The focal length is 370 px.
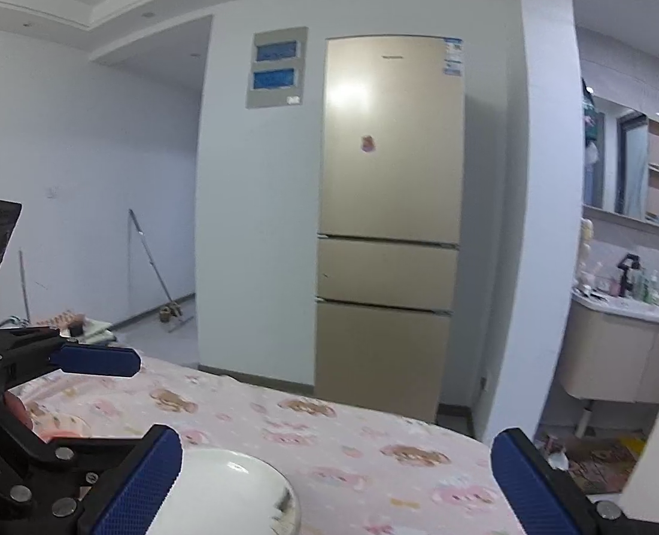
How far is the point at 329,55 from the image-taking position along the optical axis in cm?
129.5

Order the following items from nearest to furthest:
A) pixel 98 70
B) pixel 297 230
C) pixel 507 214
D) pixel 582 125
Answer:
pixel 582 125, pixel 507 214, pixel 297 230, pixel 98 70

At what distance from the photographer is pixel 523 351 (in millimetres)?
1322

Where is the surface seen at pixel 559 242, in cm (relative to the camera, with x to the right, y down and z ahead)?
(88.6, -12.9, 122.8)

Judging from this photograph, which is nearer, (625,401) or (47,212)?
(625,401)

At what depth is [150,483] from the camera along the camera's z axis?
79mm

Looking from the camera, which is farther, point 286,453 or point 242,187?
point 242,187

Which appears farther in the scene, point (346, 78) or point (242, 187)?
point (242, 187)

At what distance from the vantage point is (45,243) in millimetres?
2160

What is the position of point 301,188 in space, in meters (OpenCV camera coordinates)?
(-0.150, -0.429, 1.949)

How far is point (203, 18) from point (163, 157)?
166.5cm

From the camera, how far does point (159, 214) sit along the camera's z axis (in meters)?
3.40

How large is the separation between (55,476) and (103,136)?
3.34 m

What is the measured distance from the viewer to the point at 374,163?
1317mm

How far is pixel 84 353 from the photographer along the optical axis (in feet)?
0.57

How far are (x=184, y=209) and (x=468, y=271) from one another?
3.07 metres

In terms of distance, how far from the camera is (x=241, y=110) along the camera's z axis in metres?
1.97

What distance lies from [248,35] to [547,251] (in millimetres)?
1997

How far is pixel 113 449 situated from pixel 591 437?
2323 millimetres

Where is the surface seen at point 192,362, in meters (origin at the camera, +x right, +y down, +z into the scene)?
(-0.970, 0.645, 2.397)

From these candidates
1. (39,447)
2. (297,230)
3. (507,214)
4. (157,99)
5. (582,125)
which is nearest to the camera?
(39,447)

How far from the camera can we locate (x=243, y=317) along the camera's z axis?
2.16 m

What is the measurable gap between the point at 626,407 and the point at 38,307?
158.73 inches
